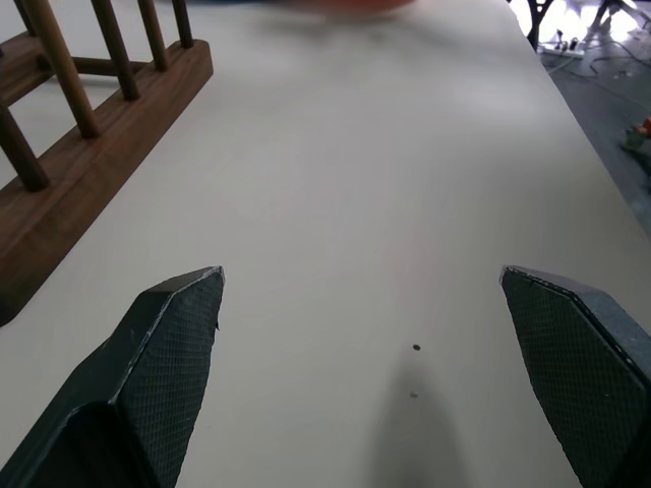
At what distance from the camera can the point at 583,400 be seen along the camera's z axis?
0.069 meters

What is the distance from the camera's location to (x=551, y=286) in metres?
0.080

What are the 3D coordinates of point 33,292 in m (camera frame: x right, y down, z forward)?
(-0.119, 0.019, 0.162)

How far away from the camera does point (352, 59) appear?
0.337 meters

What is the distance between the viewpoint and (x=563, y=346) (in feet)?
0.247

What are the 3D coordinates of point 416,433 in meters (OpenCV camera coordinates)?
(0.028, 0.059, 0.124)

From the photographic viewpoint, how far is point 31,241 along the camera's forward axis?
0.524 ft

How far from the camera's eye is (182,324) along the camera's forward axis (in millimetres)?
77

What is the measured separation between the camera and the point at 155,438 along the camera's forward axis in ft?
0.208

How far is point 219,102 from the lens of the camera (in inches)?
11.15

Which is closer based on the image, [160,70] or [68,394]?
[68,394]

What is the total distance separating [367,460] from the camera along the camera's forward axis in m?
0.118

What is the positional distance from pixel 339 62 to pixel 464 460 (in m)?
0.307

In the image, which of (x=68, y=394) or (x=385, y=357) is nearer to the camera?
(x=68, y=394)

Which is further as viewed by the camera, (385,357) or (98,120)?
(98,120)

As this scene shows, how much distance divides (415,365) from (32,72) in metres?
0.310

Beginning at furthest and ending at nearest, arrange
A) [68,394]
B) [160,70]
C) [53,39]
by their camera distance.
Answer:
[160,70], [53,39], [68,394]

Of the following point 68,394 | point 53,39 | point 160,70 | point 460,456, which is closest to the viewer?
point 68,394

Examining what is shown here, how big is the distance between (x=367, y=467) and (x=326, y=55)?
1.051 feet

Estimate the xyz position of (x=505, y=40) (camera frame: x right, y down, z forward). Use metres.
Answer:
(0.176, -0.201, 0.388)

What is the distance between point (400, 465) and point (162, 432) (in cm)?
8.0
